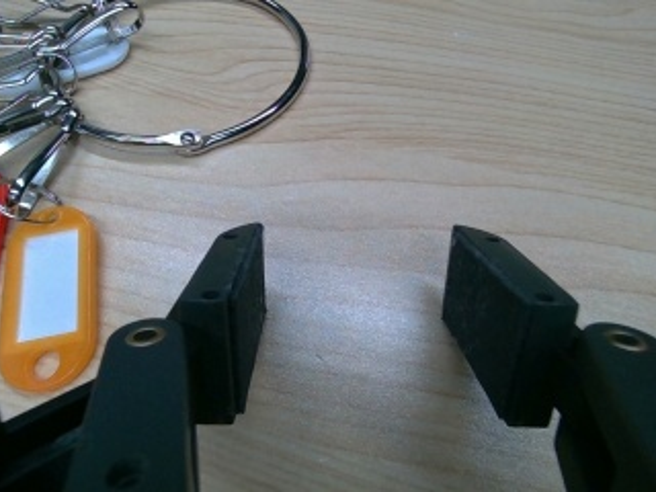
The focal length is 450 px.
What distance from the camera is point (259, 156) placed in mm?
134

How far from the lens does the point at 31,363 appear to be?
0.10 m

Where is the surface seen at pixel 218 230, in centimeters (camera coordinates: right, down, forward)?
(-3.0, -0.4, 12.2)

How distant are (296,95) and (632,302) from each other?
11.5 cm

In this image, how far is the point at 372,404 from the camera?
0.337 feet

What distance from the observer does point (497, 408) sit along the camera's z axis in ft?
0.25

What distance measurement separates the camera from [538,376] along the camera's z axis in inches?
2.79

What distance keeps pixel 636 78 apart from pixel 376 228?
11.4 centimetres

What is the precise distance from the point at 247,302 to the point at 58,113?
10.0 cm

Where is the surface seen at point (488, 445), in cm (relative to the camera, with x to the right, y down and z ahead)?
(3.6, 4.5, 10.0)

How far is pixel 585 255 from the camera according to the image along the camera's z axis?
12.4cm

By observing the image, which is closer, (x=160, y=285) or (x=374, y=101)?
(x=160, y=285)

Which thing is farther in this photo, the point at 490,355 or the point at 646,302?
the point at 646,302

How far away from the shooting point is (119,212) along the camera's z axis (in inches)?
4.86

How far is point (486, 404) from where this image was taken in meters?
0.10

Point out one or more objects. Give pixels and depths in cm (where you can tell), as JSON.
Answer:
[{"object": "metal ring", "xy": [191, 138]}, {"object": "orange tag", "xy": [50, 292], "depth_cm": 10.6}]

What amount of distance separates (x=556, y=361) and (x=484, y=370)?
1.4 cm

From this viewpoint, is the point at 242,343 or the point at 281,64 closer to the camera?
the point at 242,343
